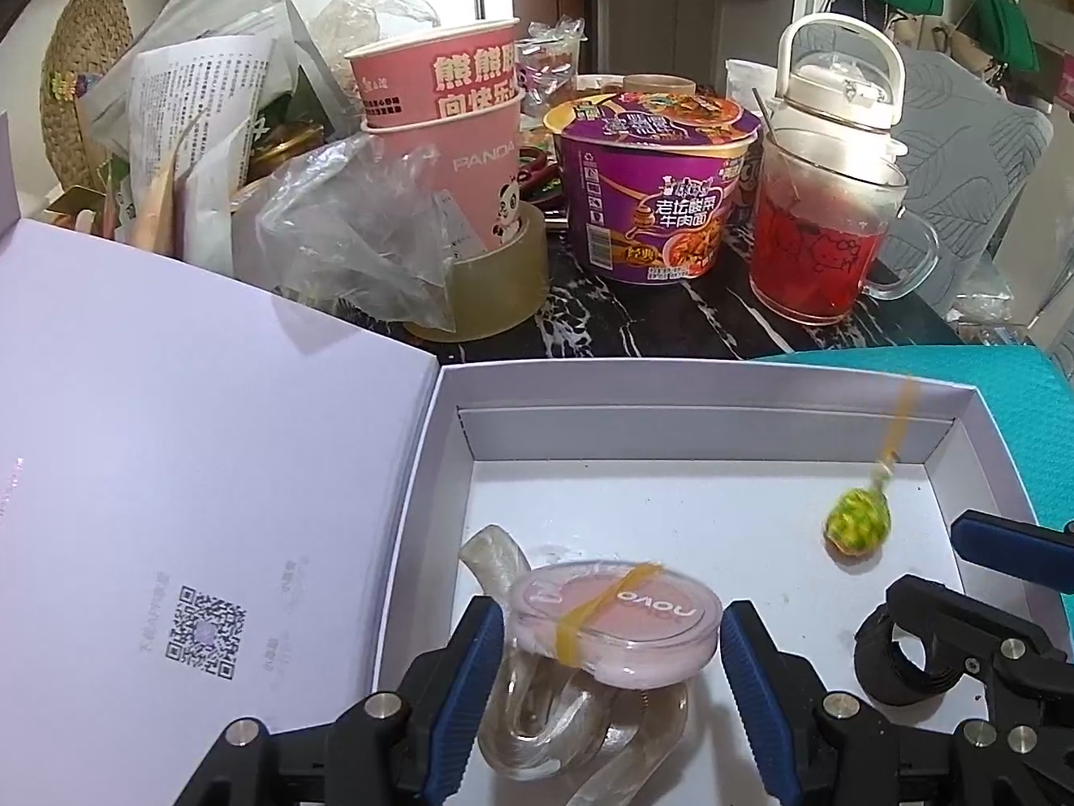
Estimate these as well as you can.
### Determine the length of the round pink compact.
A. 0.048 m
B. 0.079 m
A

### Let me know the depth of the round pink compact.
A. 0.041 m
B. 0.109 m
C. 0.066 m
B

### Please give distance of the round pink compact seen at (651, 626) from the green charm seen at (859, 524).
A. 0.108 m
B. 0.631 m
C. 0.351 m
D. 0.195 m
A

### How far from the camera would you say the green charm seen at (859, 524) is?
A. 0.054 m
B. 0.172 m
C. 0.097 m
B

